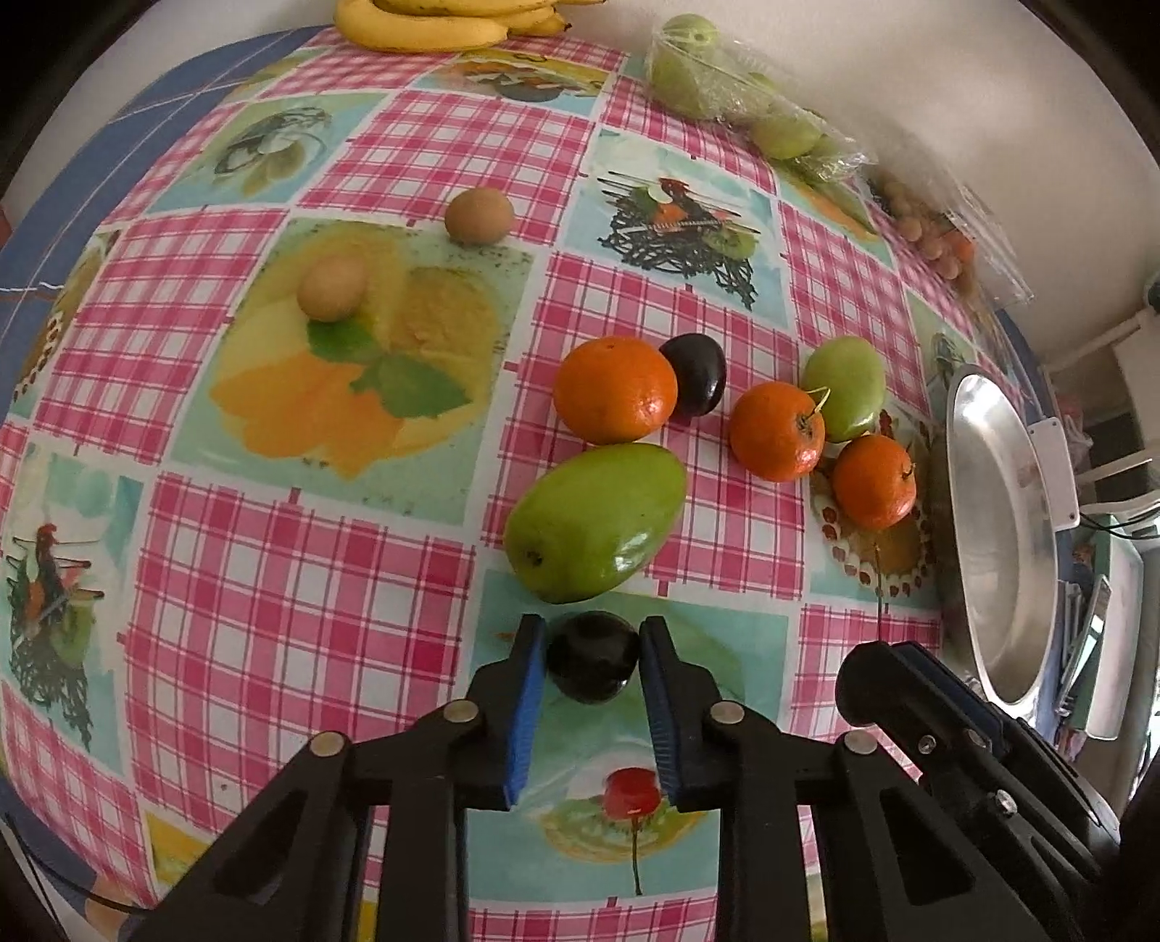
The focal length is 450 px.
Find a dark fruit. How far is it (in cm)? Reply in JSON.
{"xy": [594, 649], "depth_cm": 11.4}
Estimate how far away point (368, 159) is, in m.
0.147
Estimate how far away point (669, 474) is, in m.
0.124
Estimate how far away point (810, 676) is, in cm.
15.4
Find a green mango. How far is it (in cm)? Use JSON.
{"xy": [602, 511], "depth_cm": 11.0}
